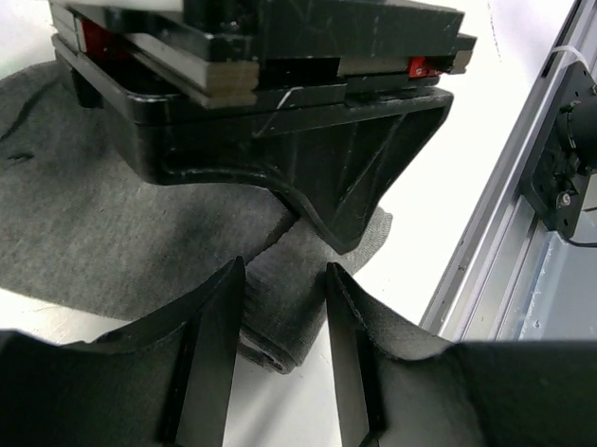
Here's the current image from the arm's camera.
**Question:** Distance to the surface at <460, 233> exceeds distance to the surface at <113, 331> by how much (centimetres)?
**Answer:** 17.8 centimeters.

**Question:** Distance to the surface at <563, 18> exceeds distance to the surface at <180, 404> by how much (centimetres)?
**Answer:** 33.8 centimeters.

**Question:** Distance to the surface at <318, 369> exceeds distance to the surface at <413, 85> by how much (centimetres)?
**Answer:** 7.9 centimeters.

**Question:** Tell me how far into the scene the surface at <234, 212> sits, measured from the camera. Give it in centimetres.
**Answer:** 17.0 centimeters.

